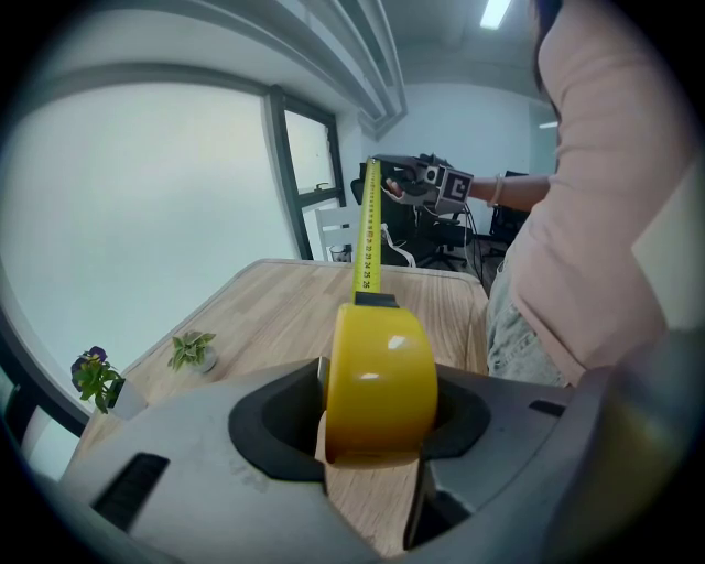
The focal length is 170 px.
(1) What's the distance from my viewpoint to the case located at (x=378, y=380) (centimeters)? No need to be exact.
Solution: The case located at (x=378, y=380) sits about 6 centimeters away.
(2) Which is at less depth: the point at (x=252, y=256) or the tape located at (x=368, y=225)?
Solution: the tape located at (x=368, y=225)
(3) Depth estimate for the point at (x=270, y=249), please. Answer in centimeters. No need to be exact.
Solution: I'd estimate 108 centimeters.
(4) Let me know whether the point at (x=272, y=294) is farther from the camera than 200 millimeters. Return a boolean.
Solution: true
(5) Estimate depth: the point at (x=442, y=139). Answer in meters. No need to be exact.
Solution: About 1.81 meters from the camera.
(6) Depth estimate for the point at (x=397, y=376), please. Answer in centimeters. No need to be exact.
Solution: The point at (x=397, y=376) sits about 6 centimeters away.
